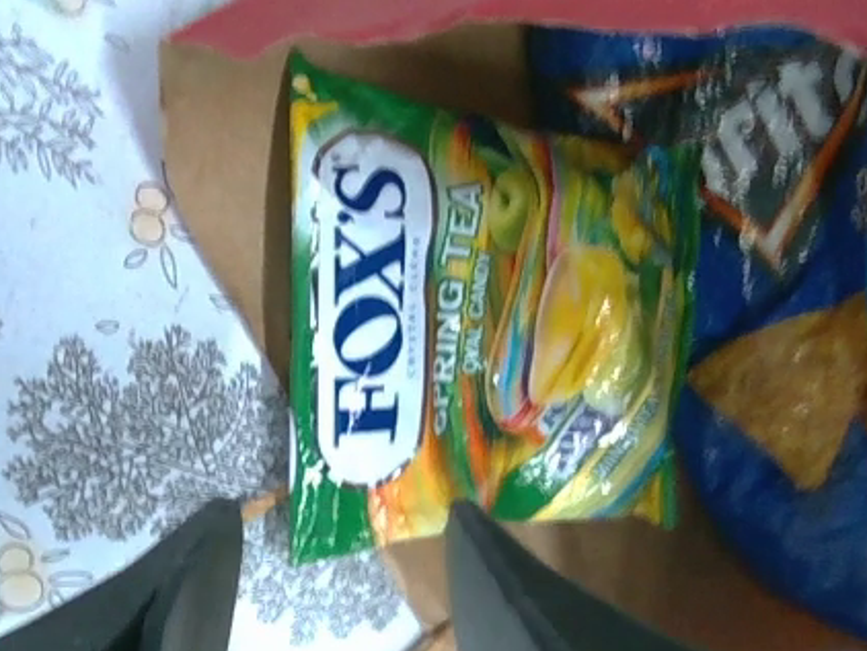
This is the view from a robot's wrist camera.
| required lateral move for the green packet @ (494, 274) | right |
| the green packet @ (494, 274) ahead of fingertips along the gripper's pointing direction | 10 centimetres |
